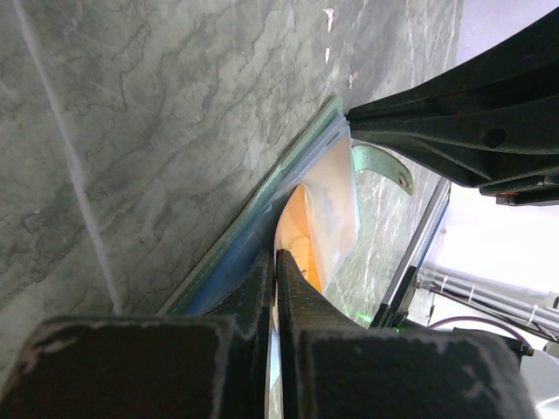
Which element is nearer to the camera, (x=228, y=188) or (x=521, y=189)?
(x=228, y=188)

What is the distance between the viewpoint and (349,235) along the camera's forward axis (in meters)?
0.231

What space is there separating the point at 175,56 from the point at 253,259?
0.288 ft

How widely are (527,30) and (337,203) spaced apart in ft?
0.379

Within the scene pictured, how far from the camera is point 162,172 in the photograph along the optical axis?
106 mm

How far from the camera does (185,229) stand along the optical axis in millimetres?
120

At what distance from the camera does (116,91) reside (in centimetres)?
8.8

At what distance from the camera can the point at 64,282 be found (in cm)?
9.0

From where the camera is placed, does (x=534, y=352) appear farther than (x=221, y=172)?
Yes

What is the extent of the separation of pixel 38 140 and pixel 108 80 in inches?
0.88

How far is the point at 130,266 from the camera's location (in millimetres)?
105

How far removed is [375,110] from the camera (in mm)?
178

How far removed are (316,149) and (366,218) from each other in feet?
0.391

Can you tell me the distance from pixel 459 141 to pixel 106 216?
0.138 meters

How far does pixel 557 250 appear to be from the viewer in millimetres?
564

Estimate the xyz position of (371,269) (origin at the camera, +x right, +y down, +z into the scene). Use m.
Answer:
(0.088, 0.055, 0.324)

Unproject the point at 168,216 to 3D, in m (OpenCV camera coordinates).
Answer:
(-0.036, 0.001, 0.112)

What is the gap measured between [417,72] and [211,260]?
0.815 ft

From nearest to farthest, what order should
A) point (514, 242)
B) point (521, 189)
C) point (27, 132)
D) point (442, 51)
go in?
point (27, 132) → point (521, 189) → point (442, 51) → point (514, 242)

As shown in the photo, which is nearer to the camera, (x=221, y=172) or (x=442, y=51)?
(x=221, y=172)

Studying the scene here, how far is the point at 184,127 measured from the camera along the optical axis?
10.9 cm

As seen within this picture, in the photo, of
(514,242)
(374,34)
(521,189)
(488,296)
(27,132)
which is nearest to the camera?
(27,132)

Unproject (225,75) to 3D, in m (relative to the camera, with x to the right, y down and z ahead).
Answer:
(-0.018, -0.047, 0.116)
